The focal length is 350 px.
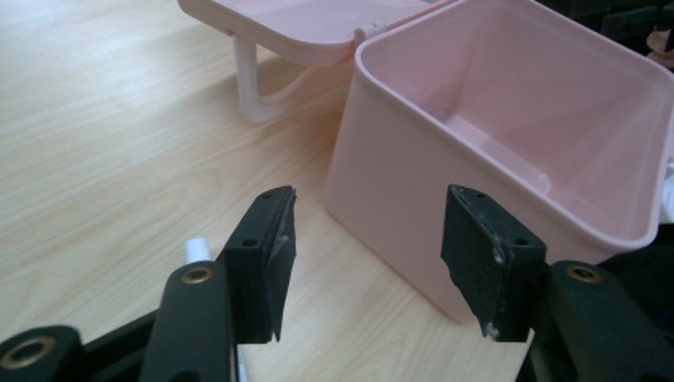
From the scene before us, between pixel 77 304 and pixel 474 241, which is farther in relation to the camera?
pixel 77 304

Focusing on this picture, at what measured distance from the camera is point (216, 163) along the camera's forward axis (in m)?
0.271

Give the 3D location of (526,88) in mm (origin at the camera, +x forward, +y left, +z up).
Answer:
(320, -180, 96)

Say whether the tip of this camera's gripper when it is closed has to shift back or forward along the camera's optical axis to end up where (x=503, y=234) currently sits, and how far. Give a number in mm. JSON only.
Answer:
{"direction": "back", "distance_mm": 37}

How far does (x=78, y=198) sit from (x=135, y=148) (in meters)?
0.053

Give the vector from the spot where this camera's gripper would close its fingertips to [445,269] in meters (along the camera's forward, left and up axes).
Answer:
(0.097, -0.057, -0.042)

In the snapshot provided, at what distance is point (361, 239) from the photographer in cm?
25.3

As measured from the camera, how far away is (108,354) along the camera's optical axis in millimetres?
61

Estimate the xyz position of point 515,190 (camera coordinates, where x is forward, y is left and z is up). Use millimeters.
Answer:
(145, -77, 0)

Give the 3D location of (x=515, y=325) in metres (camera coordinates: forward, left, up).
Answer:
(0.074, -0.039, -0.029)

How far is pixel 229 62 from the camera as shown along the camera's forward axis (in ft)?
1.135

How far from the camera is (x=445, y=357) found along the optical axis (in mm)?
219

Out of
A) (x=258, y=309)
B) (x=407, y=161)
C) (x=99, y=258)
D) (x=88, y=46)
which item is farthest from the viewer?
(x=88, y=46)

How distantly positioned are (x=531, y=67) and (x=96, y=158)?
36.8cm

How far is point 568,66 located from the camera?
0.952 feet

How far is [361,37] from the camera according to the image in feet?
0.612

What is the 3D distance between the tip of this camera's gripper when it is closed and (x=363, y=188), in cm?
10.8

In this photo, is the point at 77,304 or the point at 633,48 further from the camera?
the point at 633,48

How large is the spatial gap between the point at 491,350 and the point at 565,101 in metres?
0.226

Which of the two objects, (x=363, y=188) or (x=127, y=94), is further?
(x=127, y=94)

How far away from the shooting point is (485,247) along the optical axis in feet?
0.253

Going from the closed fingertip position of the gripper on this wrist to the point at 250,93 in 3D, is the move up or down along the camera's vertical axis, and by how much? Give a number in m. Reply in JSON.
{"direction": "up", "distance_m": 0.079}

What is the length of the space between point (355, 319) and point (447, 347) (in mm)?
63

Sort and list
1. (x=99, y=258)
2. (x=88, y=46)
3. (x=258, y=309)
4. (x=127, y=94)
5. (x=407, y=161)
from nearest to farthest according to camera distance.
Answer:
1. (x=258, y=309)
2. (x=407, y=161)
3. (x=99, y=258)
4. (x=127, y=94)
5. (x=88, y=46)

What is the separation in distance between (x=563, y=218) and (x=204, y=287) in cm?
13.8

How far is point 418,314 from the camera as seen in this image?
0.233 meters

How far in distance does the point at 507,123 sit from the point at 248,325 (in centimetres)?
34.9
